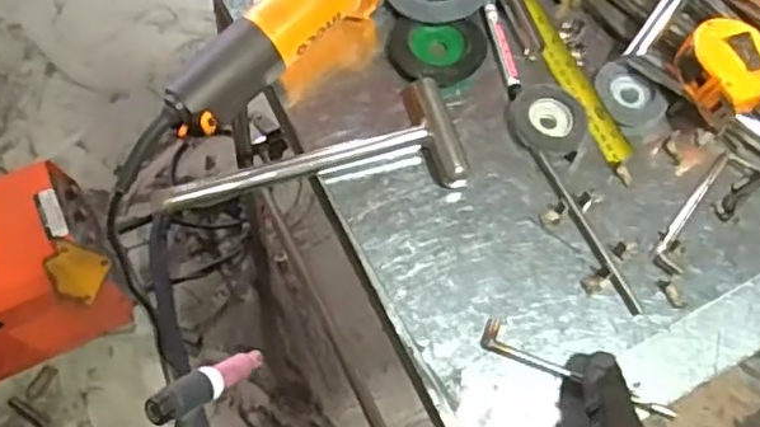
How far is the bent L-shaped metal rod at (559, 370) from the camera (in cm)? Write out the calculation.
Edges: (484, 326), (668, 418)
Real span ≈ 15.1 cm
Span in pixels = √((668 − 484)² + (418 − 326)²) = 206 px
Focal length ≈ 760 px
Distance = focal length × real span / span in pixels = 760 × 15.1 / 206 = 55.7 cm
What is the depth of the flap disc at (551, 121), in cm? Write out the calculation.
Edges: (507, 121), (587, 121)
Real span ≈ 6.7 cm
Span in pixels = 587 − 507 = 80 px
Distance = focal length × real span / span in pixels = 760 × 6.7 / 80 = 63.6 cm
